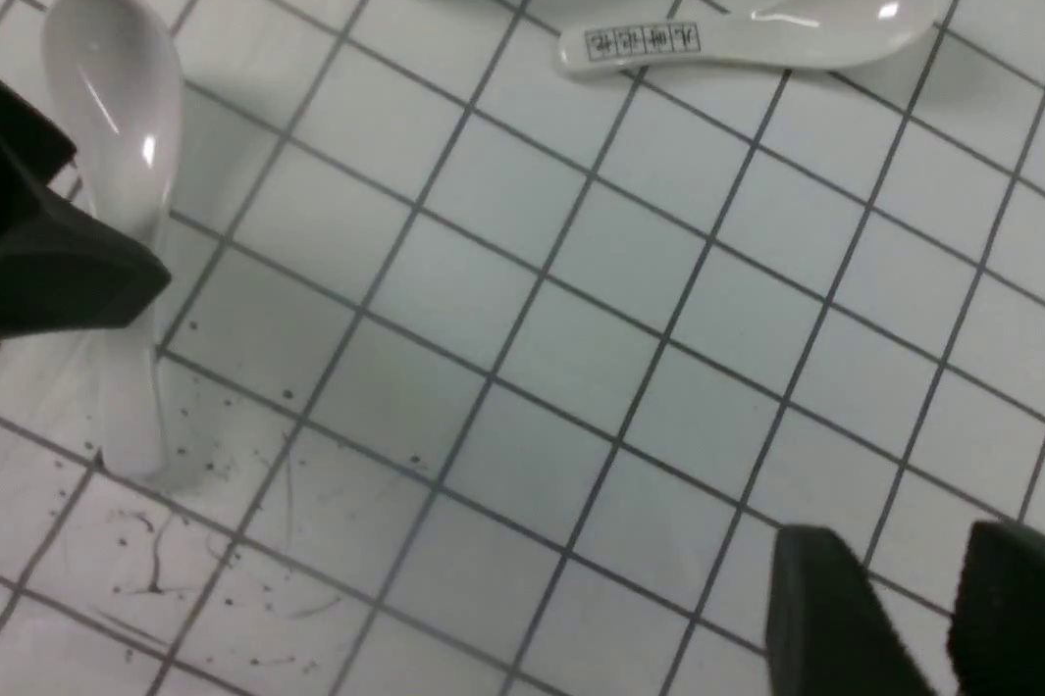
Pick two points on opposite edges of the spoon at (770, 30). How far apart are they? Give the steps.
Actual span: about 12.9 cm
Opposite edges: (560, 36), (928, 27)
Span in the image = sqrt((928 - 560)^2 + (36 - 27)^2) = 368 px
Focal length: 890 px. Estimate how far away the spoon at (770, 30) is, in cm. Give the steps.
Distance = focal length * actual span / span in the image = 890 * 12.9 / 368 = 31.2 cm
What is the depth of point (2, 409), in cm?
27.1
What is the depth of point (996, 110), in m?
0.347
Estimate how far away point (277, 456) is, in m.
0.283
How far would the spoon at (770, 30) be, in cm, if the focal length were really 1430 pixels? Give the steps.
Distance = focal length * actual span / span in the image = 1430 * 12.9 / 368 = 50.1 cm
